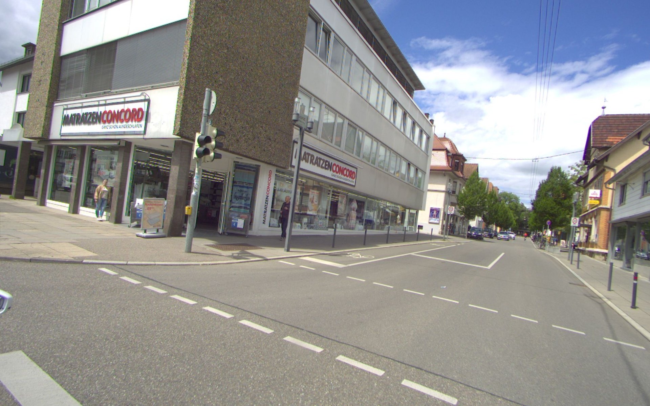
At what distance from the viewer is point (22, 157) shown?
17029 mm

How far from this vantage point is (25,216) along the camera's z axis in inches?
439

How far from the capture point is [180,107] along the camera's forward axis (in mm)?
9382

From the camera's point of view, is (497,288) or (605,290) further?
(605,290)

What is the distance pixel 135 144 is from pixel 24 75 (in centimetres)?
2121

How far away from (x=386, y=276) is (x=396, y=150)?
56.8 ft

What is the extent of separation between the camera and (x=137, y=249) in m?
7.73

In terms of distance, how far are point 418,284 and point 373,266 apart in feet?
7.22

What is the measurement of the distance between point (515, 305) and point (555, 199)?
3436 cm

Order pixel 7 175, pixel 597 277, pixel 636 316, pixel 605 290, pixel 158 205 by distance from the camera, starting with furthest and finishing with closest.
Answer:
pixel 7 175, pixel 597 277, pixel 605 290, pixel 158 205, pixel 636 316

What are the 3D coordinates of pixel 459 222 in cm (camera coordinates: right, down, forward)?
(2074, 153, 5205)

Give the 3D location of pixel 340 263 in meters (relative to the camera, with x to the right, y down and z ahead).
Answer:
(0.41, 1.49, 9.98)

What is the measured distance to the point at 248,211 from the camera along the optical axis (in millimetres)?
13220

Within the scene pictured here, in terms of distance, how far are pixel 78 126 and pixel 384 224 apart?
22221 mm

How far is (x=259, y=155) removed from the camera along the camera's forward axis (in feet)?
39.5

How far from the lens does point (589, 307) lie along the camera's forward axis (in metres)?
8.25

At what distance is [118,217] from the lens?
11.9m

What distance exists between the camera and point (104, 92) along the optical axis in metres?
12.5

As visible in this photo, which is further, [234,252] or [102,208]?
[102,208]

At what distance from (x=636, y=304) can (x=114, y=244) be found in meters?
13.2

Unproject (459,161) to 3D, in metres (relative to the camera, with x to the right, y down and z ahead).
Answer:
(17.54, -6.40, 43.94)

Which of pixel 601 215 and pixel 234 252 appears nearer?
pixel 234 252

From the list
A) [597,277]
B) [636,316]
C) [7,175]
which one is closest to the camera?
[636,316]
